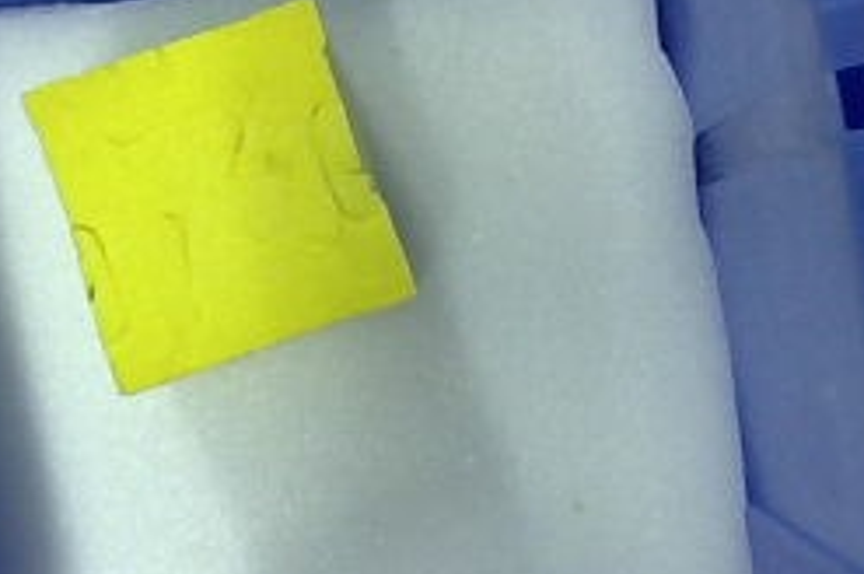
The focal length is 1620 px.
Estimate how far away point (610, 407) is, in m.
0.357
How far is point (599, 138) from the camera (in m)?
0.357
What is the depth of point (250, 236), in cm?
29.8
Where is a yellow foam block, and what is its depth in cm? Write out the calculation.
Location: (232, 222)
Edges: (168, 47), (268, 342)
Span in pixels = √((268 − 168)² + (342 − 47)²) = 311 px
Real span ≈ 5.8 cm
Depth = focal length × real span ÷ span in pixels = 1620 × 5.8 ÷ 311 = 30.2 cm
